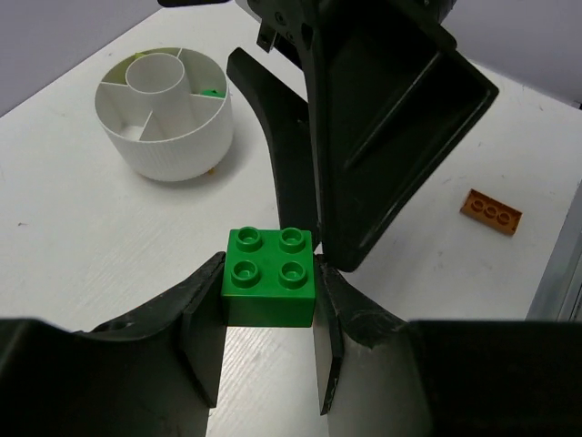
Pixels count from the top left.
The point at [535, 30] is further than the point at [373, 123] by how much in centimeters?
About 40.1 cm further away.
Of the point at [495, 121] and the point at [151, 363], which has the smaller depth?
Looks like the point at [151, 363].
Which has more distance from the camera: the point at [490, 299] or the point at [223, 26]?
The point at [223, 26] is more distant.
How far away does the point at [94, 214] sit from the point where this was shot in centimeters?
It's 42.9 cm away.
